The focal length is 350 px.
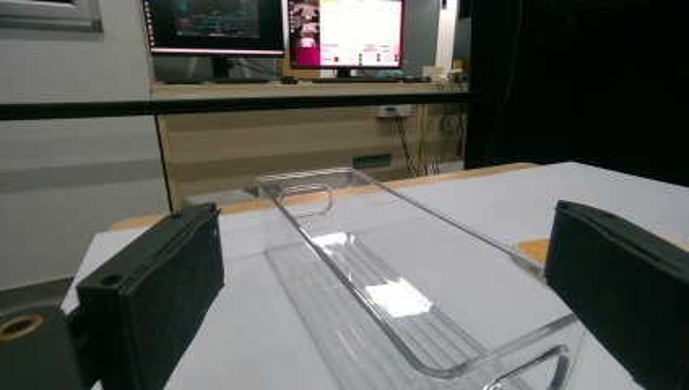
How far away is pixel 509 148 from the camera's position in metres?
1.57

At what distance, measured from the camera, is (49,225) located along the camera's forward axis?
1211mm

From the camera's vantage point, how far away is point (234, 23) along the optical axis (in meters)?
1.63

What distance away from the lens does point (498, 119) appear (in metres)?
1.51

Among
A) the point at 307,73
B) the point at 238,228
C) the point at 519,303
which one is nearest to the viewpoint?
the point at 519,303

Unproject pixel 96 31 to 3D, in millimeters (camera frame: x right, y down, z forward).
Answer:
(-783, -512, 1098)

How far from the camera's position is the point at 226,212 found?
1.659ft

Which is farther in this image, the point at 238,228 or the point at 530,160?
the point at 530,160

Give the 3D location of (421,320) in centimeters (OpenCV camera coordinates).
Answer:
(5.3, 8.9, 24.7)

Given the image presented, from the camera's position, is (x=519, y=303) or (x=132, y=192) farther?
(x=132, y=192)

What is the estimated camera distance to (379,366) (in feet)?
0.49

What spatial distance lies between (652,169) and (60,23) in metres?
1.99

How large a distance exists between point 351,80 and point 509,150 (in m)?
0.85

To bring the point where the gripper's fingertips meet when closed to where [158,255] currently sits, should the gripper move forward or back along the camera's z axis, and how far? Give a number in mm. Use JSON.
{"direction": "back", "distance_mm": 46}

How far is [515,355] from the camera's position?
0.13 metres

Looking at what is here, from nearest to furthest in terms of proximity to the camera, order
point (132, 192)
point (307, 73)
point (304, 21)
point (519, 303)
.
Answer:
1. point (519, 303)
2. point (132, 192)
3. point (304, 21)
4. point (307, 73)

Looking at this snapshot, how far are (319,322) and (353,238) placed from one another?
0.15 meters

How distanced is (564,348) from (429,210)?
122 millimetres

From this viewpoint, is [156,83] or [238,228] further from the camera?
[156,83]

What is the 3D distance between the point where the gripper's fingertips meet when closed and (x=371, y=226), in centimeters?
22.2

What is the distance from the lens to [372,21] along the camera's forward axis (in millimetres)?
1817

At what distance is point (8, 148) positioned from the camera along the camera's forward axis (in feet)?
3.63

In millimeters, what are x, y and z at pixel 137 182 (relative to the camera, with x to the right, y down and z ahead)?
(-767, -44, 1290)

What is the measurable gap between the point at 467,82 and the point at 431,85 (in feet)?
0.71

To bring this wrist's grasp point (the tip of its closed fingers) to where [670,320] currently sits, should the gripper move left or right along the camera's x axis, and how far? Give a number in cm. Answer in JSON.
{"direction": "right", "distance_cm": 4.8}

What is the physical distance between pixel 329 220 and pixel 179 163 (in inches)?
46.71

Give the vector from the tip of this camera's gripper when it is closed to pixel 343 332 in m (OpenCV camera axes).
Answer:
(-0.011, 0.064, 0.068)
